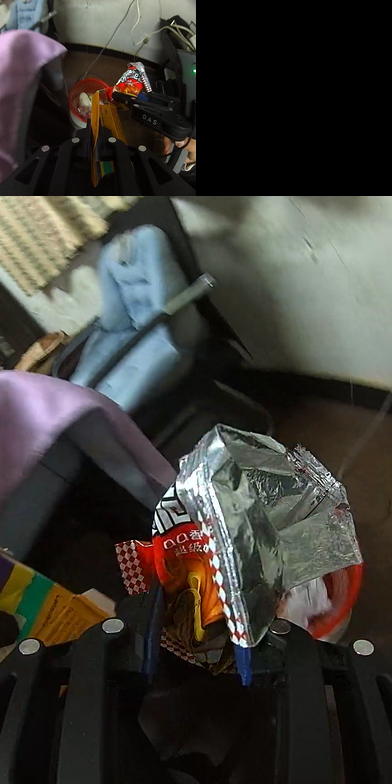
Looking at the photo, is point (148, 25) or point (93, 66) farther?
point (93, 66)

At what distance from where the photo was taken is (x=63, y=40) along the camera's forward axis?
2.888 feet

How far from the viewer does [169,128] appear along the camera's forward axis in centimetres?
7.5

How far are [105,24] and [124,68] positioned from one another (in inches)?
21.51

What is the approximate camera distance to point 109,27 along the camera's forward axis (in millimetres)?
709

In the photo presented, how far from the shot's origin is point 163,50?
82.2cm

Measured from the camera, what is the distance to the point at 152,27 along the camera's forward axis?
23.59 inches

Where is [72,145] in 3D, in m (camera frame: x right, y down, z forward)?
(-0.021, 0.040, 0.072)

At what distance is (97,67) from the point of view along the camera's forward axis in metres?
1.000

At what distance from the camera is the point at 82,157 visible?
0.215ft

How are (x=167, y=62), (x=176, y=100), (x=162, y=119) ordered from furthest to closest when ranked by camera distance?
(x=167, y=62)
(x=176, y=100)
(x=162, y=119)

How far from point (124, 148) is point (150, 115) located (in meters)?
0.048

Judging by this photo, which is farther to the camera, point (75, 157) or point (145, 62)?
point (145, 62)

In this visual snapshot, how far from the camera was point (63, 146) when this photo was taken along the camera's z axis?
6.9 centimetres

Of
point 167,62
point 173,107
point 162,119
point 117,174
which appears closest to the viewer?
point 117,174

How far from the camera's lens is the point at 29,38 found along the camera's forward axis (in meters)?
0.098

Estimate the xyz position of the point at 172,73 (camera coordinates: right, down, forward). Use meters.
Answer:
(0.850, -0.272, 0.840)

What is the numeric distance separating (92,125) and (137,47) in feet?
3.471

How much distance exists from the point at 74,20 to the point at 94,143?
0.951 m

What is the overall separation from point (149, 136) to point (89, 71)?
3.003ft

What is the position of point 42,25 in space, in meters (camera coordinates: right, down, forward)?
(-0.299, -0.400, 0.349)

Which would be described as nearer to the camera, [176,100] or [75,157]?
[75,157]

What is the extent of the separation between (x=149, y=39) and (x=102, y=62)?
1.908ft
